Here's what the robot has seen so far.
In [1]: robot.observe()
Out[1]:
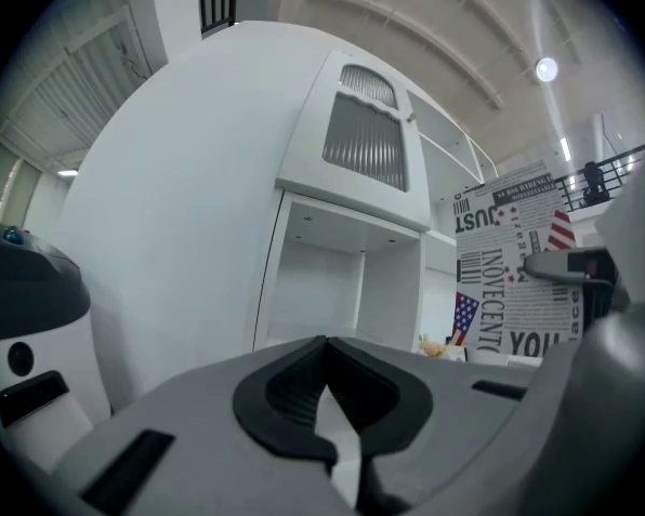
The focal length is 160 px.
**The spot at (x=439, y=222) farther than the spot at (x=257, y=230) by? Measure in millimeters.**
202

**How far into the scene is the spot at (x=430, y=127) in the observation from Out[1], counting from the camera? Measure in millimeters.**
557

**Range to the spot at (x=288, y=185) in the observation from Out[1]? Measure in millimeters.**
229

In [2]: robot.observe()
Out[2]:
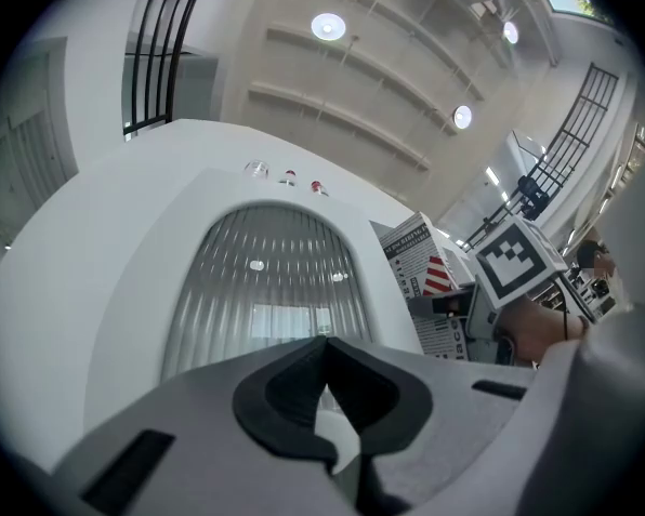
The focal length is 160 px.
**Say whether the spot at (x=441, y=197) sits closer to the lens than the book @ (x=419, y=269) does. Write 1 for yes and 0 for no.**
0

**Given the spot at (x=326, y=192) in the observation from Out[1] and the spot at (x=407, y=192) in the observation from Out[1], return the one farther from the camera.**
spot at (x=407, y=192) in the observation from Out[1]

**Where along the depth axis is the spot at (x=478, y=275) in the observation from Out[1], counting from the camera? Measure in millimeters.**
173

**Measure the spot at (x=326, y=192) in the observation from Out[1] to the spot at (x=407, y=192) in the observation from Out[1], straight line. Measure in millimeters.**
169

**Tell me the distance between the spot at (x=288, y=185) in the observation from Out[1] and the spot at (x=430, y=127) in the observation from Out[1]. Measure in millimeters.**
815

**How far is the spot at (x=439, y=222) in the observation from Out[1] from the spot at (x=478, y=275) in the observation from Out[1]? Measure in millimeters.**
624

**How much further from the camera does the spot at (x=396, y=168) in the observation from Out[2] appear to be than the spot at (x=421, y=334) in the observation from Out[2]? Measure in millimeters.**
4054

